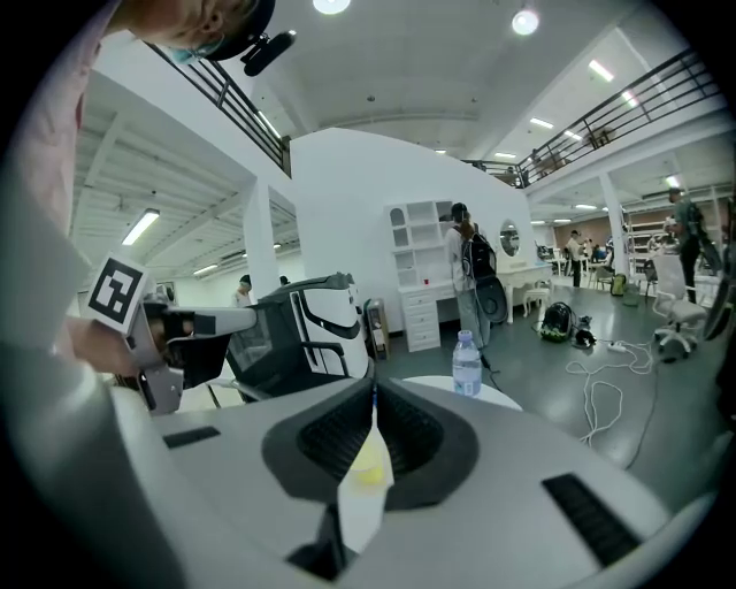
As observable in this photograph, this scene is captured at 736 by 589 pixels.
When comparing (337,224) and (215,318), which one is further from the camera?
(337,224)

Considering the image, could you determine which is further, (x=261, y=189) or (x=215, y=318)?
(x=261, y=189)

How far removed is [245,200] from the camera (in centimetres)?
152.5

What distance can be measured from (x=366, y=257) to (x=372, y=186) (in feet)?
3.466

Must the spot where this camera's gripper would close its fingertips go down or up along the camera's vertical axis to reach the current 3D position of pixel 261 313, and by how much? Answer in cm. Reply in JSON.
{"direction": "down", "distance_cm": 8.3}

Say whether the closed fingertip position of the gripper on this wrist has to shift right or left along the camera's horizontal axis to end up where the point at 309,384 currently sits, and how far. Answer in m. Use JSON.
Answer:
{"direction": "left", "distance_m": 0.392}

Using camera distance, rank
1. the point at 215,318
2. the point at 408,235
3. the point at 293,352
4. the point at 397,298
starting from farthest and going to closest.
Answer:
the point at 397,298 > the point at 408,235 > the point at 293,352 > the point at 215,318

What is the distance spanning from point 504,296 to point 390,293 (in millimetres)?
1457

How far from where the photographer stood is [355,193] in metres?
2.328

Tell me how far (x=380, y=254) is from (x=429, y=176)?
1438mm

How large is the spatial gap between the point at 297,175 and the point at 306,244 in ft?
3.880

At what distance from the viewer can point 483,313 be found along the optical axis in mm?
1706

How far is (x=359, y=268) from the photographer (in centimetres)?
244.5

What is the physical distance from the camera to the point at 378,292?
2.483 m

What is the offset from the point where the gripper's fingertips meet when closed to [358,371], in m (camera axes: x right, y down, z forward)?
(-0.123, 0.544, 1.135)

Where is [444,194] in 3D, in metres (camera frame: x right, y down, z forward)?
(1.033, -1.458, 2.289)

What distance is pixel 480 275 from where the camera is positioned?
1542mm

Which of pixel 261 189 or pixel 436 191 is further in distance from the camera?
pixel 436 191

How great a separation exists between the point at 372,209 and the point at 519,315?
2794mm

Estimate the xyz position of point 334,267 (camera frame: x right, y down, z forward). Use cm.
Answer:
(-59.7, -36.1, 244.8)

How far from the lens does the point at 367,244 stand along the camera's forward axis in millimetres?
2404

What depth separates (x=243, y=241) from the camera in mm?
3656

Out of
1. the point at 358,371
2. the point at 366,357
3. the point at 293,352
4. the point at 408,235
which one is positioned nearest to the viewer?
the point at 293,352

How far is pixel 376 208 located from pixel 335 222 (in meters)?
0.631

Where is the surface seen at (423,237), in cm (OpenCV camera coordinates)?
(66.4, -75.4, 226.9)

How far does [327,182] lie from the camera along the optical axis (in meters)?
2.321

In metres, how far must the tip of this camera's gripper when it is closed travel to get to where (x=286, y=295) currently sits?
1.203
